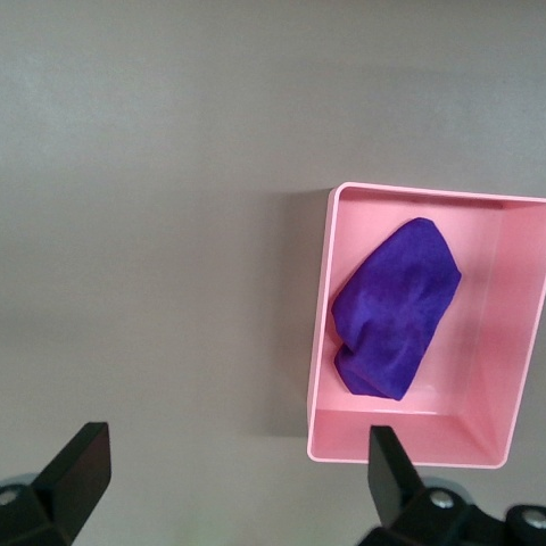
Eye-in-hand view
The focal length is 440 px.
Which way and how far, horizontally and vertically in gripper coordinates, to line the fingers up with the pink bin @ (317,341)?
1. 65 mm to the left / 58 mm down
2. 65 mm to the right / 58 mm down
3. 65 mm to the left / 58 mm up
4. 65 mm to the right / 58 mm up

2.

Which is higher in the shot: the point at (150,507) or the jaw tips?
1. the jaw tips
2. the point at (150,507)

1.

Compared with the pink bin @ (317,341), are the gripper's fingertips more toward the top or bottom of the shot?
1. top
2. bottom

2.

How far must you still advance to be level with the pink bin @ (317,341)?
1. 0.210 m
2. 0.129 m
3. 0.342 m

3.

